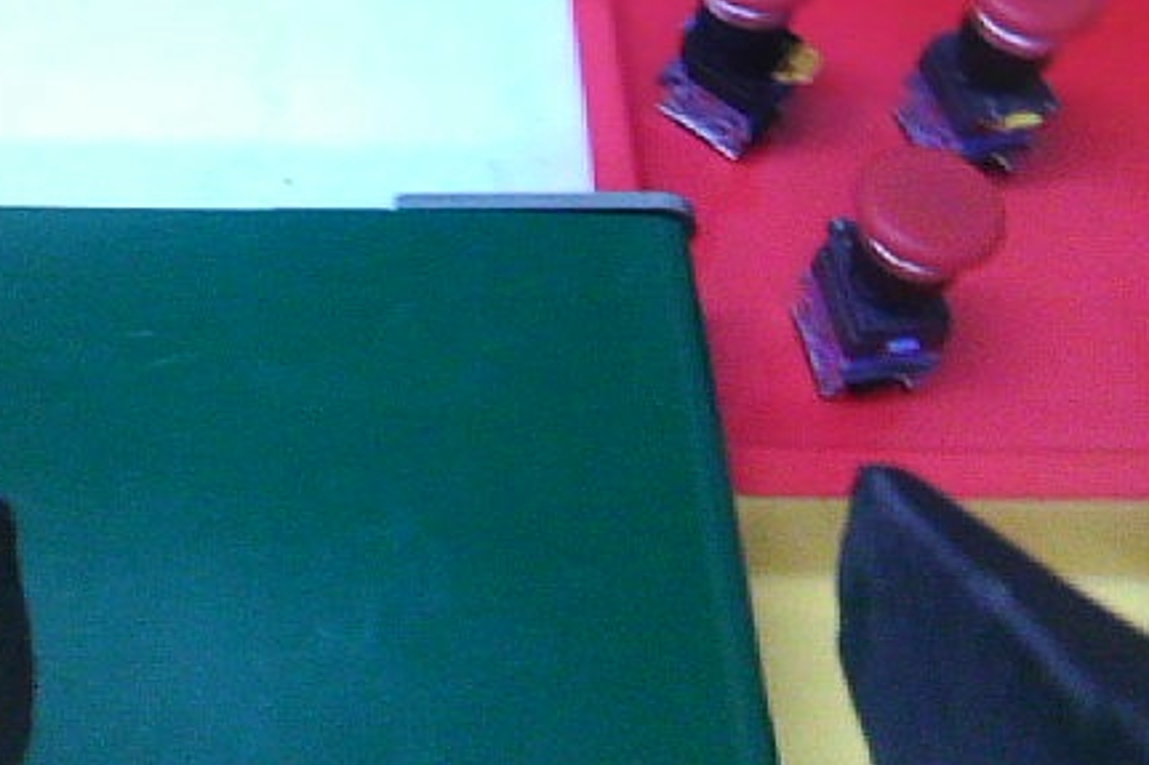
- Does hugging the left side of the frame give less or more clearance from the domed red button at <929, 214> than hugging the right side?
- more
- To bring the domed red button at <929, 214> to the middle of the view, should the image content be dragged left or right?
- left
